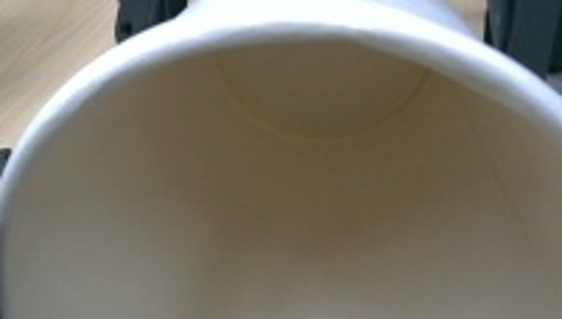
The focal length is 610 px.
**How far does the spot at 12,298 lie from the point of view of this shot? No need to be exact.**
69 millimeters.

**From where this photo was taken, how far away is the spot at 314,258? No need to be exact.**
102 millimeters.

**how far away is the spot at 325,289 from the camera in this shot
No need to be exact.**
97 millimeters.

